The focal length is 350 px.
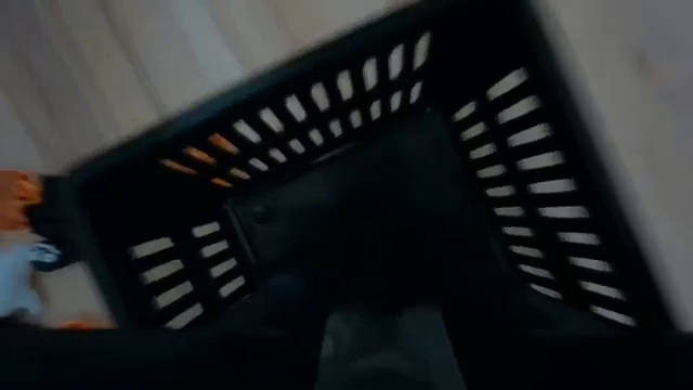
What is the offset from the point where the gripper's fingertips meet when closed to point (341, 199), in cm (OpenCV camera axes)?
(-1.4, -1.7, 2.3)

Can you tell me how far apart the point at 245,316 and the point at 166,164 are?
0.162ft

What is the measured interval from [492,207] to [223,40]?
117 mm

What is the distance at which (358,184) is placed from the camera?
131mm

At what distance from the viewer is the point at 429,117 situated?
127 mm

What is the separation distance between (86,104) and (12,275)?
0.230 feet

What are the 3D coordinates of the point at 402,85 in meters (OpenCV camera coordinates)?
(0.015, -0.032, 0.102)

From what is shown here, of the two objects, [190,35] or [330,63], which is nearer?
[330,63]

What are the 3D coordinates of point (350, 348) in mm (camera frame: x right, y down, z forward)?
(0, 57, 132)

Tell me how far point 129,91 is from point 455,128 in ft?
0.409

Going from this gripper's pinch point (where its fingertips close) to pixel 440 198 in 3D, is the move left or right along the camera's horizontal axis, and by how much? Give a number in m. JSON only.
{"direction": "right", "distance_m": 0.022}

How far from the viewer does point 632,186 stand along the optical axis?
0.416 feet

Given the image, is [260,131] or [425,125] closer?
[260,131]

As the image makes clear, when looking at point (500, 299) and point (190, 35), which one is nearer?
point (500, 299)

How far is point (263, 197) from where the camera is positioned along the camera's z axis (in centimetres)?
13.2

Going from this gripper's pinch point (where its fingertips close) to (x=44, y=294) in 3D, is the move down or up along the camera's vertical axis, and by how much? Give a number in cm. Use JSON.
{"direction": "down", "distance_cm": 2.1}

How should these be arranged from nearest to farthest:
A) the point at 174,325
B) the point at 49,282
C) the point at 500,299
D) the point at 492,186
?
the point at 500,299 < the point at 174,325 < the point at 492,186 < the point at 49,282

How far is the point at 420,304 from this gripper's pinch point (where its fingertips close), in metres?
0.034

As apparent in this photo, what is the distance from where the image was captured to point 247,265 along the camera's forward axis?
131 millimetres

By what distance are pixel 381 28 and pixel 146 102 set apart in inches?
4.06

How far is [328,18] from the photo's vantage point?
0.131 meters

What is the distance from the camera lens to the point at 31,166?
139 mm

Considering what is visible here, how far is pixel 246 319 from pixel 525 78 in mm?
79

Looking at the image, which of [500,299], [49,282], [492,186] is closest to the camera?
[500,299]

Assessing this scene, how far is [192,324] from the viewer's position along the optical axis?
0.098 m

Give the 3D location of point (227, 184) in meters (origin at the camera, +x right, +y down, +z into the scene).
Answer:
(-0.043, -0.004, 0.122)

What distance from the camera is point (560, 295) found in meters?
0.104
